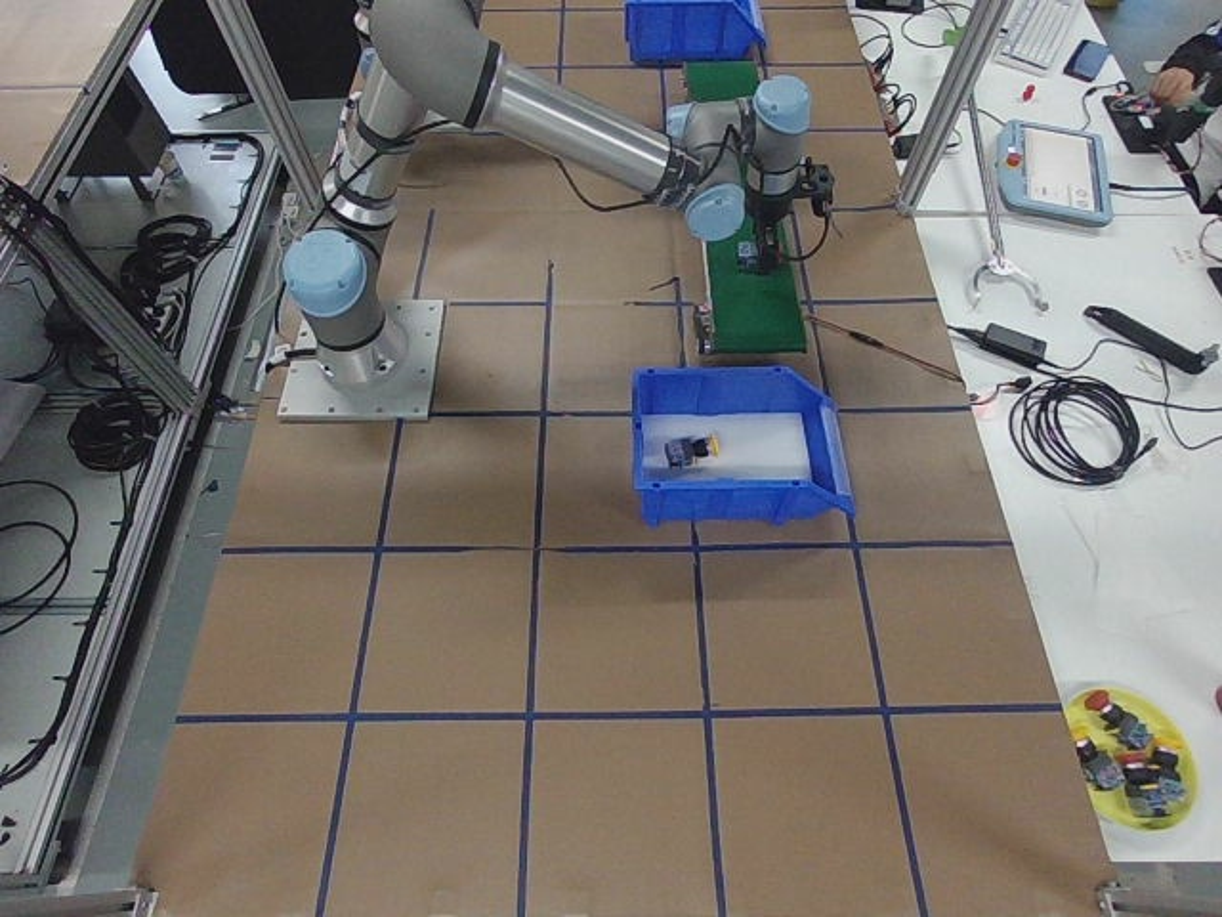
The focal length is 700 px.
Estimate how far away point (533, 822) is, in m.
0.89
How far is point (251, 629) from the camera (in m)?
1.01
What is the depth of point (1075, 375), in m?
1.30
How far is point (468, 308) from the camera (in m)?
1.30
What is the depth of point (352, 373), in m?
1.17
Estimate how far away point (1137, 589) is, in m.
1.09
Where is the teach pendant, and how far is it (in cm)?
(1047, 170), 152.8 cm
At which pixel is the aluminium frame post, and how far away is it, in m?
(959, 85), 1.169 m
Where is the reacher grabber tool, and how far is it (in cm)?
(999, 266), 142.1 cm
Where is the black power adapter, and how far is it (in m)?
(995, 339), 1.326 m
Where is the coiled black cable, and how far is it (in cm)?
(1085, 432), 123.9 cm
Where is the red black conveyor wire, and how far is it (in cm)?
(867, 339), 124.1 cm
